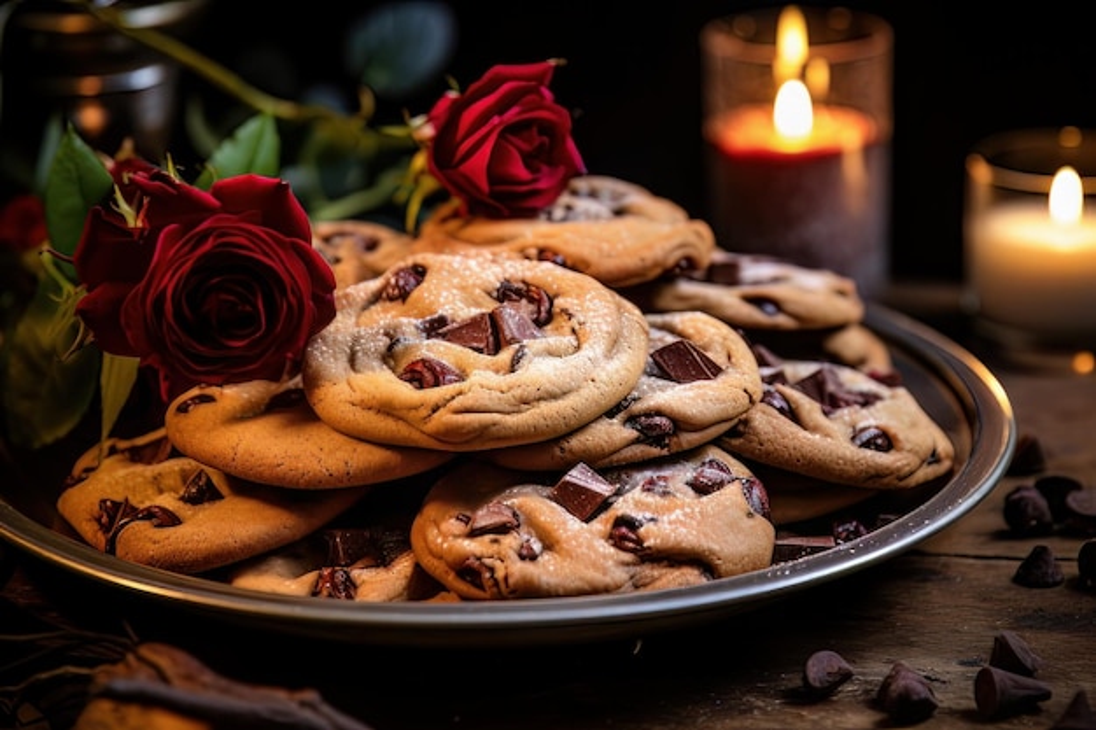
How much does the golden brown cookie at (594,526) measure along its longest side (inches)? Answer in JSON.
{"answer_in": 3.2}
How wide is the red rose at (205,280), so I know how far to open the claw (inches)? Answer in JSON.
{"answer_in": 2.4}
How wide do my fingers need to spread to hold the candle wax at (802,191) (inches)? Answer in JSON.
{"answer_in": 2.4}
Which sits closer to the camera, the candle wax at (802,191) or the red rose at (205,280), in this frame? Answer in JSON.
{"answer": "red rose"}
